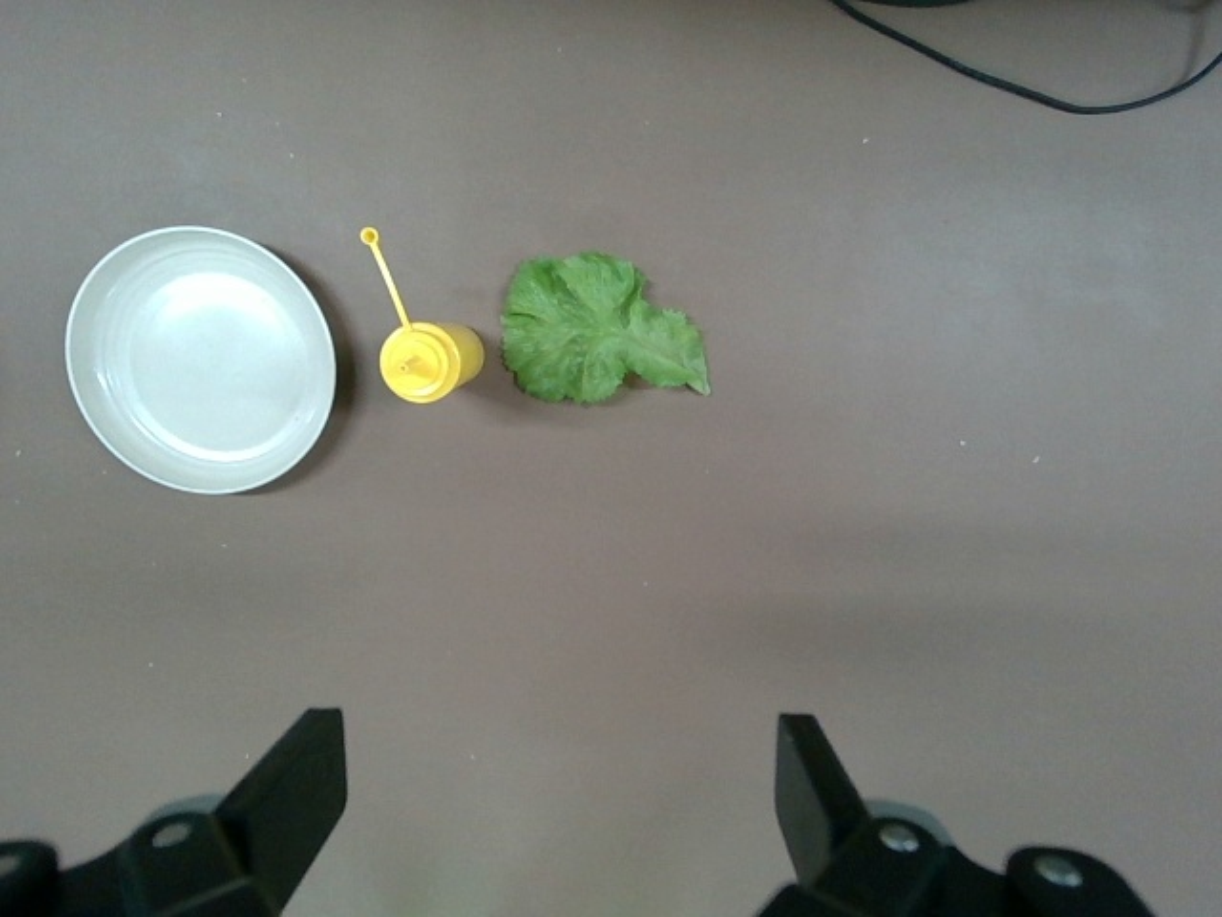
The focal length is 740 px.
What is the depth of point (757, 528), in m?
0.606
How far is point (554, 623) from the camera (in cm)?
61.5
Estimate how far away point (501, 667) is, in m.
0.620
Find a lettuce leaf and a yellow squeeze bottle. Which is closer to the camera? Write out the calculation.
Lettuce leaf: pixel (596, 331), depth ≈ 56.6 cm
Yellow squeeze bottle: pixel (430, 360), depth ≈ 42.8 cm
Depths: 42.8 < 56.6
Closer: yellow squeeze bottle
